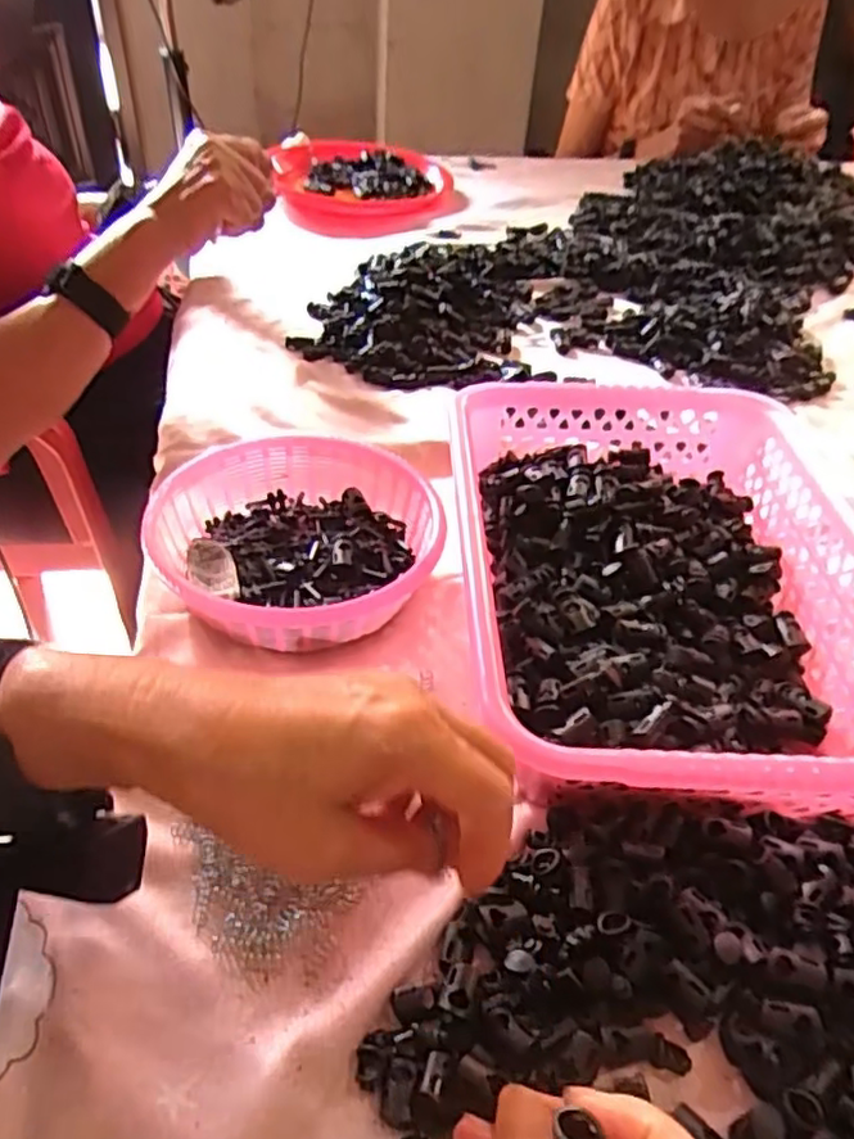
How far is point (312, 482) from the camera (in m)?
0.429
